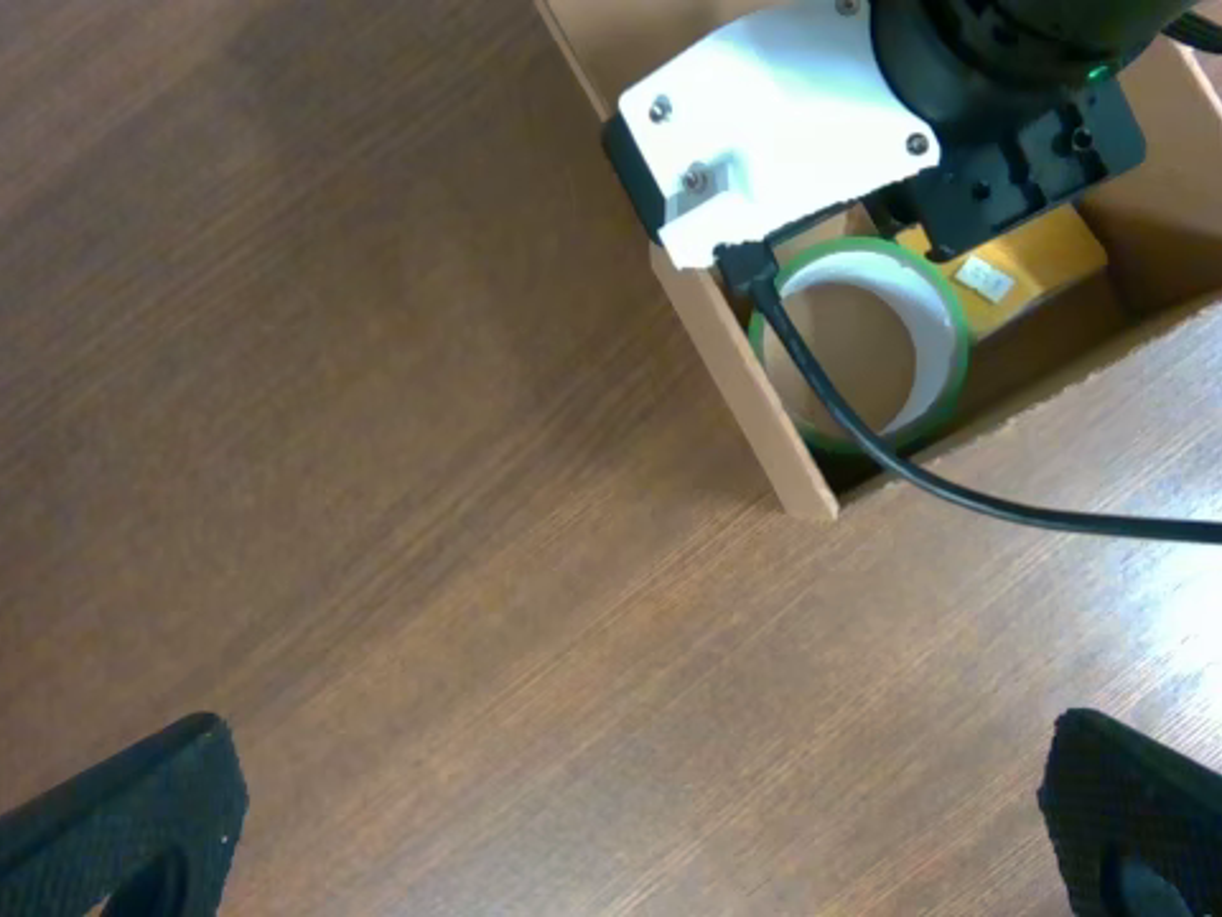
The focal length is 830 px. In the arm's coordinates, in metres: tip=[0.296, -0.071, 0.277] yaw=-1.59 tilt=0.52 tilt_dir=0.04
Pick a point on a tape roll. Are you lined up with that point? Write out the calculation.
Tape roll: pixel (869, 301)
Spot straight below the gripper: (674, 572)
Gap right in the image: about 0.086 m
Gap up in the image: about 0.122 m
Image right, in the arm's axes = (cos(yaw), sin(yaw)) = (cos(-1.59), sin(-1.59)) = (-0.019, -1.000)
Image up, in the arm's axes = (-sin(yaw), cos(yaw)) = (1.000, -0.019)
Move = gap right * image right + gap up * image up = 0.086 * (-0.019, -1.000) + 0.122 * (1.000, -0.019) = (0.120, -0.088) m
New position = tip + move = (0.296, -0.071) + (0.120, -0.088) = (0.416, -0.159) m
Length of the move = sqrt(0.120^2 + (-0.088)^2) = 0.149 m
Lined up (within 0.02 m)? 0.149 >= 0.02, so no
